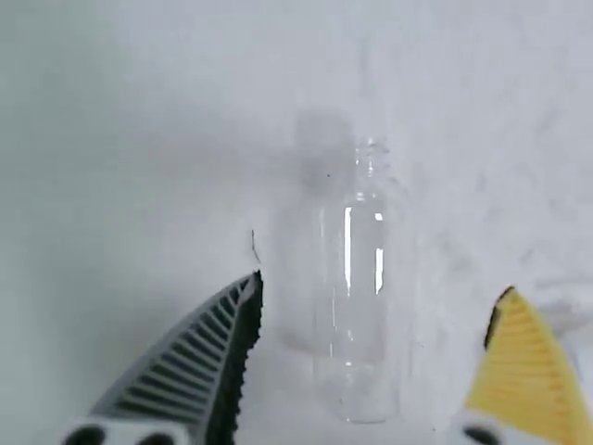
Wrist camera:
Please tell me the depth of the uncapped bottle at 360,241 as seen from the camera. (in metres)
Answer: It's roughly 0.183 metres from the lens.
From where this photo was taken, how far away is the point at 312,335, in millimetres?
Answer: Somewhere near 197 millimetres.
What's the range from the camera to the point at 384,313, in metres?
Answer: 0.189 metres from the camera.
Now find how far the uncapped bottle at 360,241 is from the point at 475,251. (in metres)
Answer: About 0.048 metres.
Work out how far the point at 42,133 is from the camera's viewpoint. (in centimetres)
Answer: 19.6 centimetres or so.
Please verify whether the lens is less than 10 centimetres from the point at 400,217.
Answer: nope
